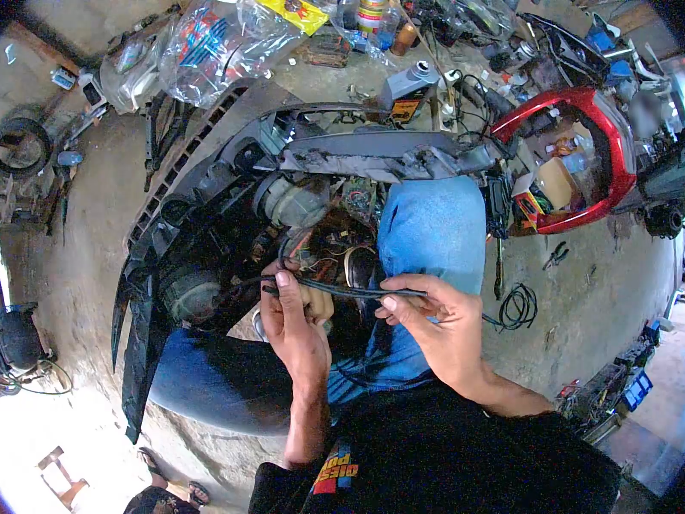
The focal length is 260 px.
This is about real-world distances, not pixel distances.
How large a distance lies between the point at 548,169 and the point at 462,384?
72.5cm

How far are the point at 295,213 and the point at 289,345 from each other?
130 mm

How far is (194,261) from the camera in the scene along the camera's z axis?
22.7 centimetres

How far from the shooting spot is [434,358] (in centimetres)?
23.7

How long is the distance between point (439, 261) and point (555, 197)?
2.245 feet

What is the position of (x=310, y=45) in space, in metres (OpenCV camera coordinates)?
(-0.084, -0.579, 0.544)

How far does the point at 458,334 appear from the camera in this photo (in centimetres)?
22.7

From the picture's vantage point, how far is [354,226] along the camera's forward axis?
0.643 meters

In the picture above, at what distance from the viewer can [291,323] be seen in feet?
0.823

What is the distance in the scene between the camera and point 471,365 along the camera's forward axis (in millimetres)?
232

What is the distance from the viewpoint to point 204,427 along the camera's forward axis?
28.17 inches

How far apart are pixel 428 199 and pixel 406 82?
0.393 metres

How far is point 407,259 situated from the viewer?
281 millimetres

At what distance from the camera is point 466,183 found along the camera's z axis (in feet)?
0.775

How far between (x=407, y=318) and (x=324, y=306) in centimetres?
9.4

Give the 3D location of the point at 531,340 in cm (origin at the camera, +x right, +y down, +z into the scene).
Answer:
(67.1, 29.2, 71.8)

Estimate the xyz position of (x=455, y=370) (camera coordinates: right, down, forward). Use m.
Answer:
(0.116, 0.116, 0.233)
